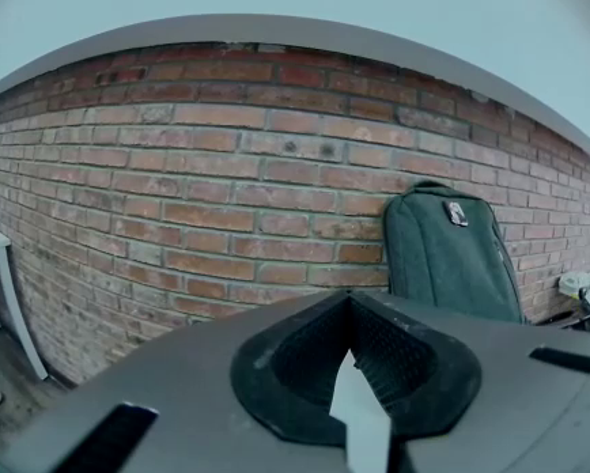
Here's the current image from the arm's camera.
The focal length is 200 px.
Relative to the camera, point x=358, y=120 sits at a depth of 40 cm.
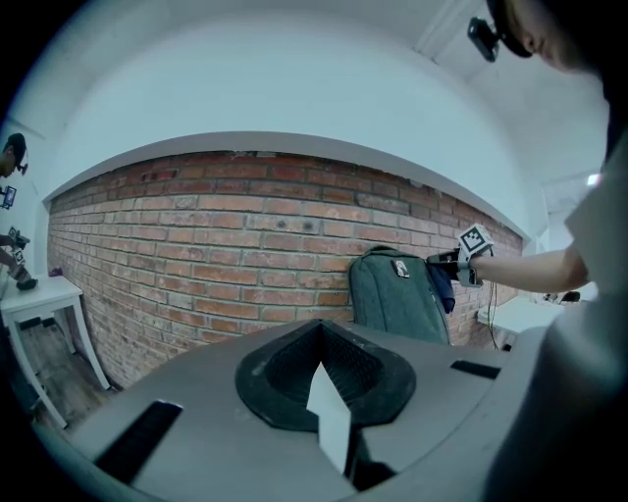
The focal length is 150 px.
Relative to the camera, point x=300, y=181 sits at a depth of 46 cm.
